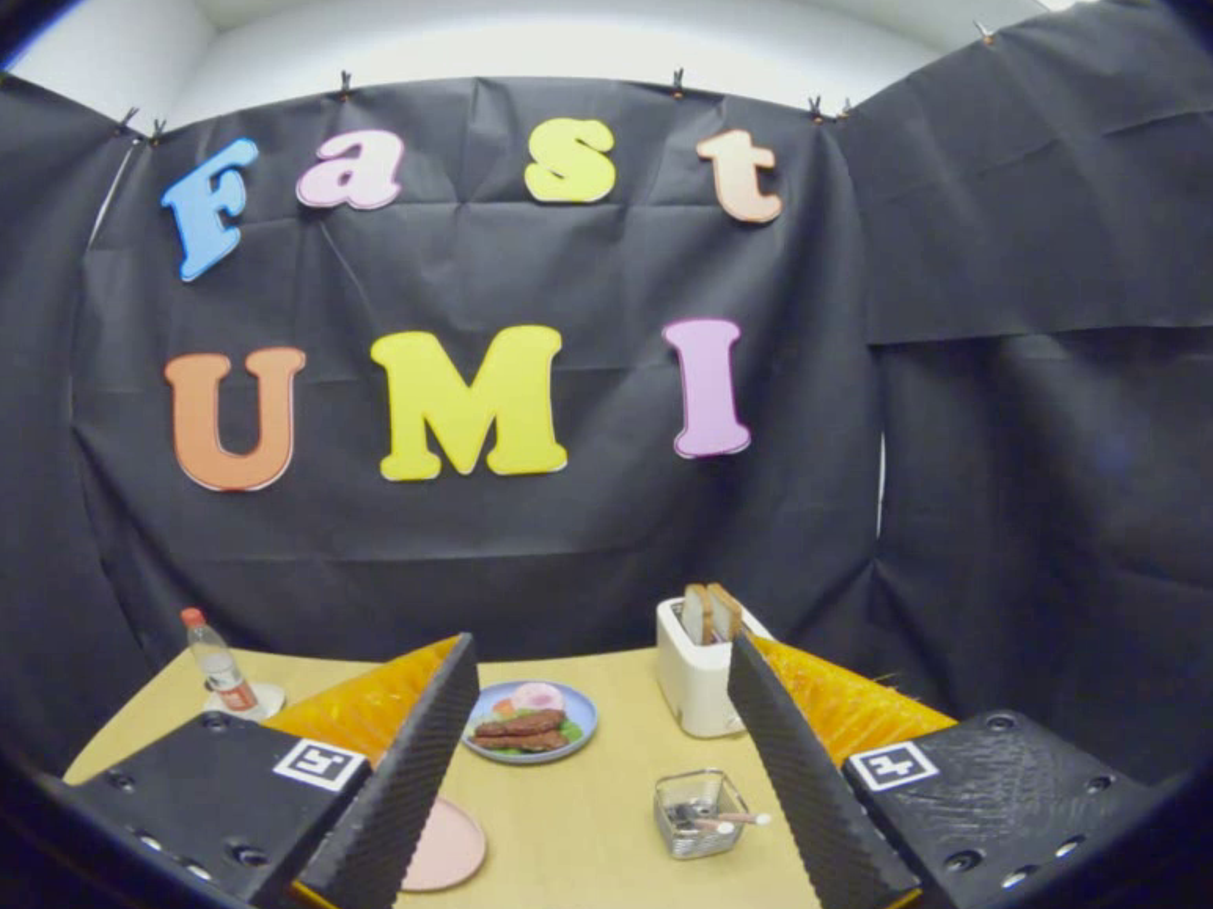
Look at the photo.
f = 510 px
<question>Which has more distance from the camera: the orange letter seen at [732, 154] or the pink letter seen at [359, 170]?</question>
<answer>the orange letter</answer>
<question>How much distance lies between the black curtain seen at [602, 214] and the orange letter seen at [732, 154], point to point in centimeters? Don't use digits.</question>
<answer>thirty-eight centimetres</answer>
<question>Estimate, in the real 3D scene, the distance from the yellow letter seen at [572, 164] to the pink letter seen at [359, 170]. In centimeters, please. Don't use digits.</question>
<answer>forty-seven centimetres</answer>
